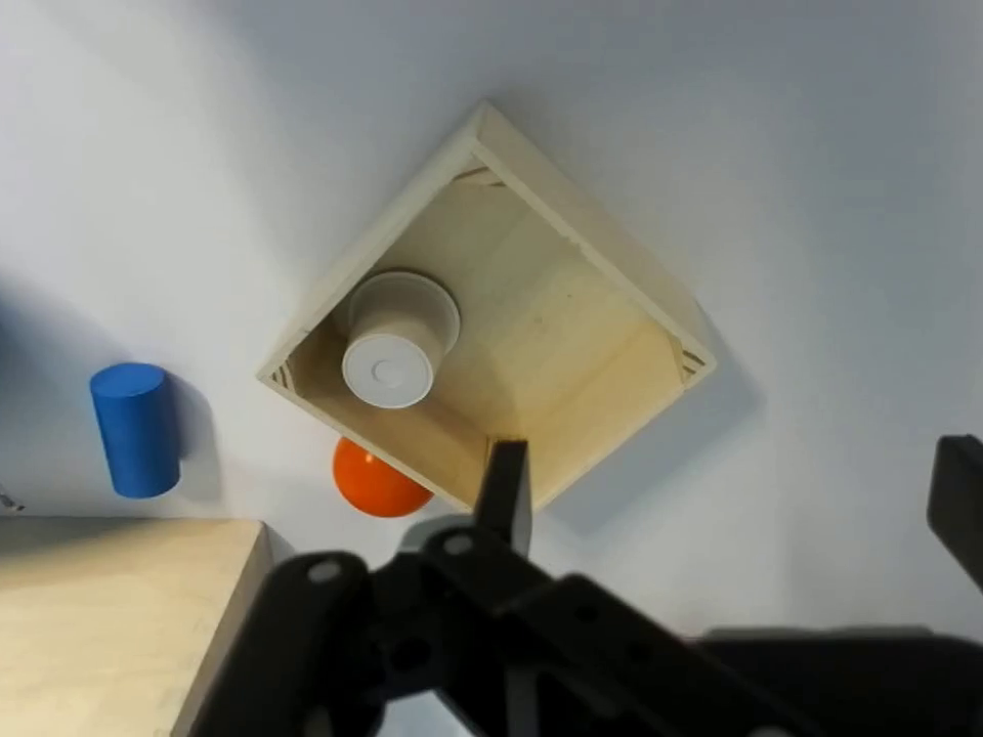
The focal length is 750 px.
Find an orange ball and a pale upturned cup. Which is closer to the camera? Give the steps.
Orange ball: pixel (377, 481), depth ~ 34.8 cm
Pale upturned cup: pixel (387, 369), depth ~ 30.5 cm
Comparison: 30.5 < 34.8
Closer to the camera: pale upturned cup
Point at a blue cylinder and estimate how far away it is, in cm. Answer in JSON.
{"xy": [136, 429], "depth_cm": 34.5}
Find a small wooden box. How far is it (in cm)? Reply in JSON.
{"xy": [601, 235], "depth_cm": 28.9}
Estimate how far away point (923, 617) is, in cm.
50.0
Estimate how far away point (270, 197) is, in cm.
31.8
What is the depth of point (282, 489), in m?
0.408
